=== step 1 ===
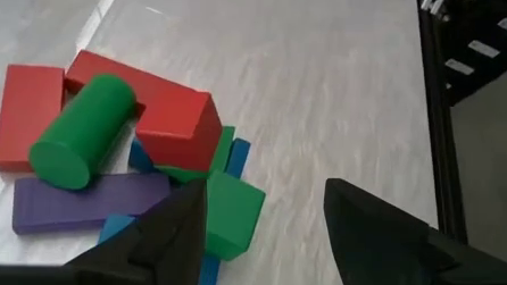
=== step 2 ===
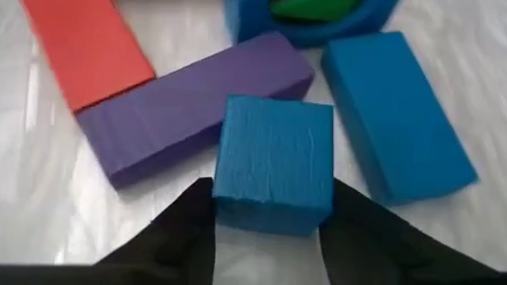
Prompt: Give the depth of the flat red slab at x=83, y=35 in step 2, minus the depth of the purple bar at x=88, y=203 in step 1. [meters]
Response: -0.054m

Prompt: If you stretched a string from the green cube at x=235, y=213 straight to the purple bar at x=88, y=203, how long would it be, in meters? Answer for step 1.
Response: 0.072m

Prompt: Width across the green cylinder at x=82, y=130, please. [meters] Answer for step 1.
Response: 0.029m

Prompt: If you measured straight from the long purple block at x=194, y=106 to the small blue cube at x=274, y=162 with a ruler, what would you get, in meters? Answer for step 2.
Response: 0.037m

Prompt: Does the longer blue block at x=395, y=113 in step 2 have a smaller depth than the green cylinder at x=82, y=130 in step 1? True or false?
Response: True

